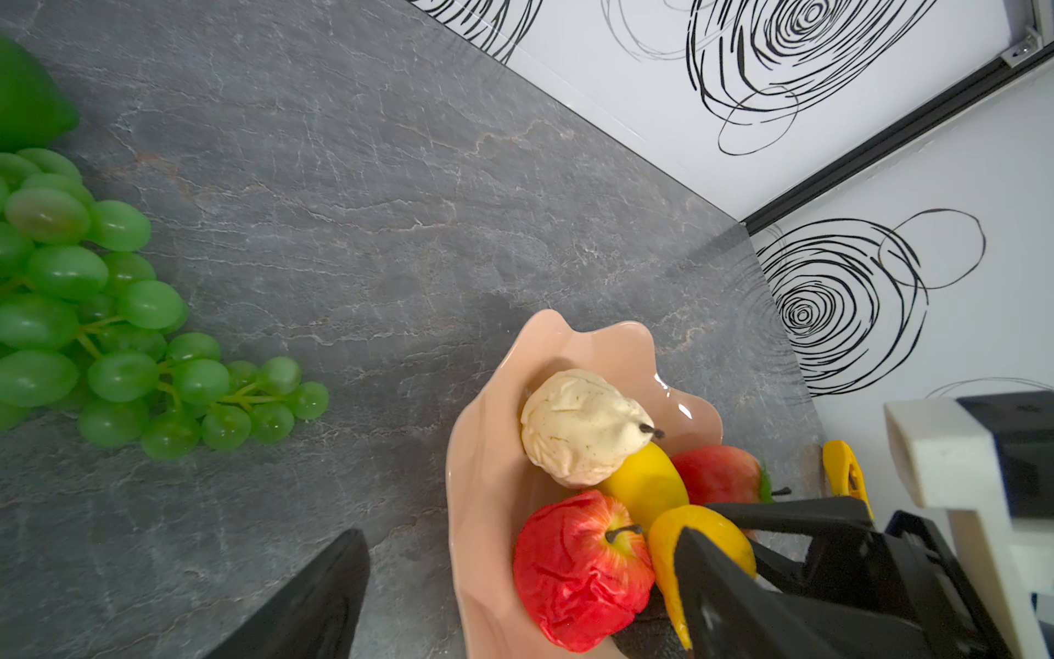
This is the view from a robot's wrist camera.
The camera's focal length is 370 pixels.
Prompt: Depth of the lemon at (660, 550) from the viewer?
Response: 20 centimeters

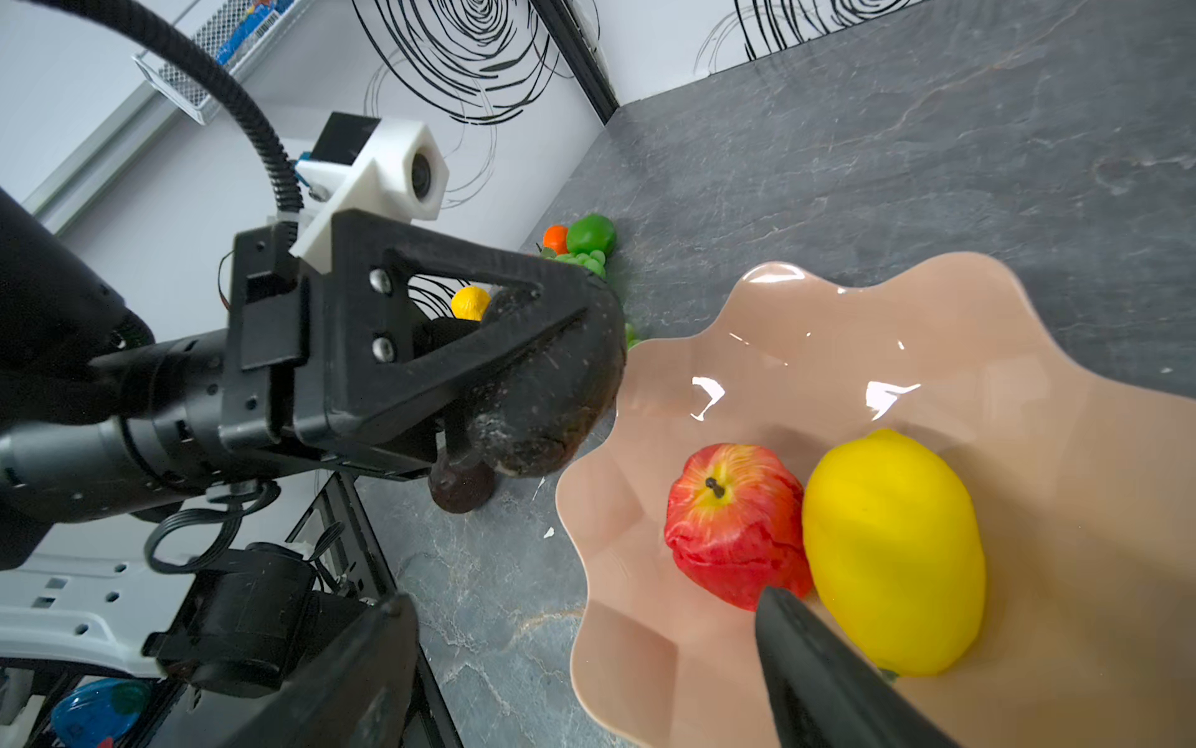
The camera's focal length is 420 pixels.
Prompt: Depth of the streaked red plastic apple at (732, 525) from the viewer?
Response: 18 centimeters

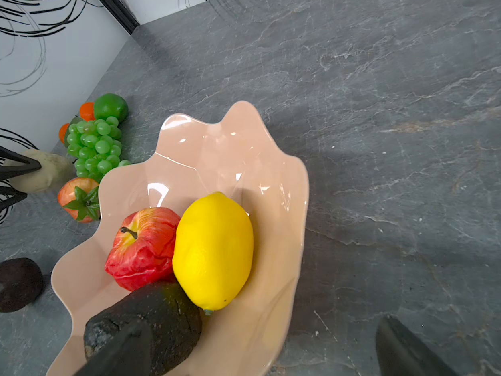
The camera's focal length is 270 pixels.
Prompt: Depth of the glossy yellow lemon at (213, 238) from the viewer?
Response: 19 centimeters

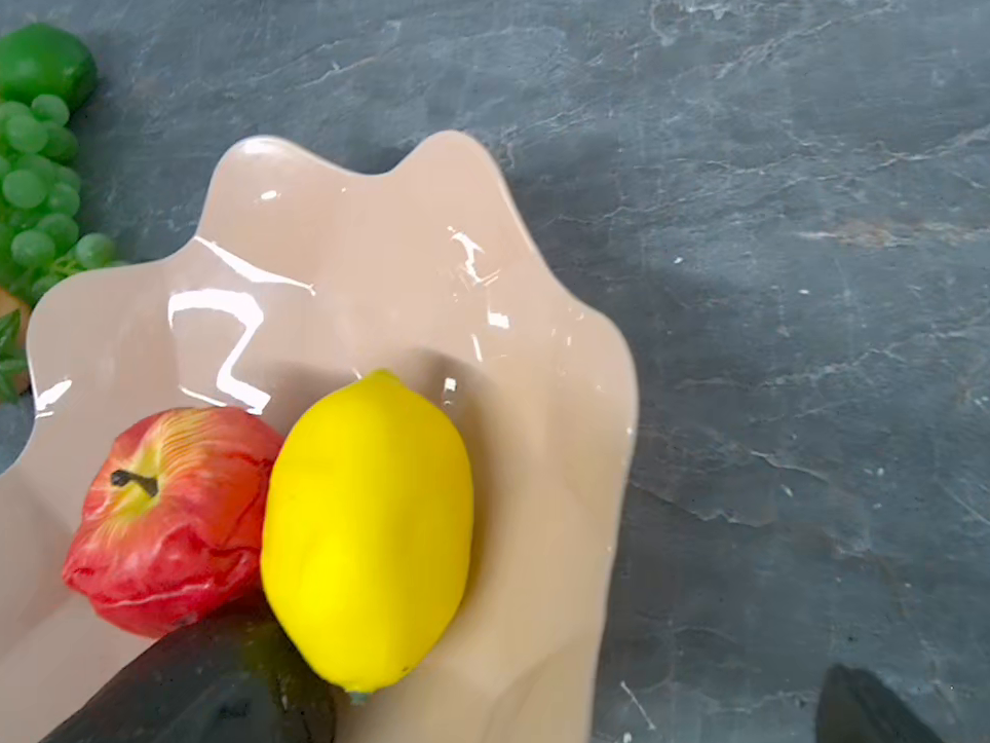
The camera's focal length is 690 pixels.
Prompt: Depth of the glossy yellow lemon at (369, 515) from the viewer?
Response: 19 centimeters

